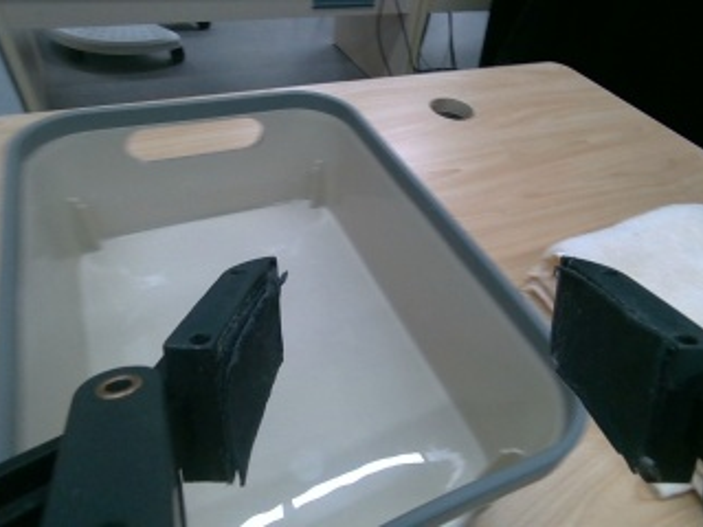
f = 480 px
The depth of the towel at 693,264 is 30 centimeters.
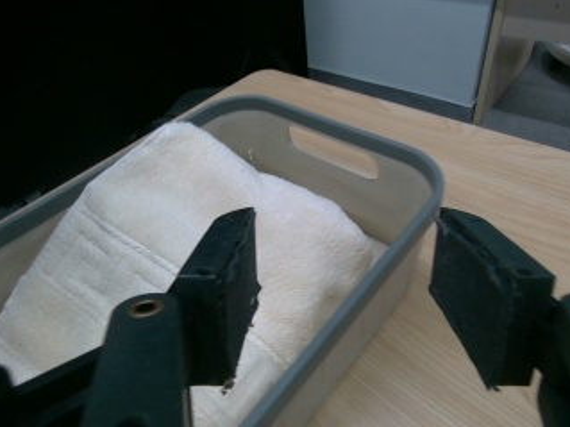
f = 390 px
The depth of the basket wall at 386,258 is 18 centimeters.
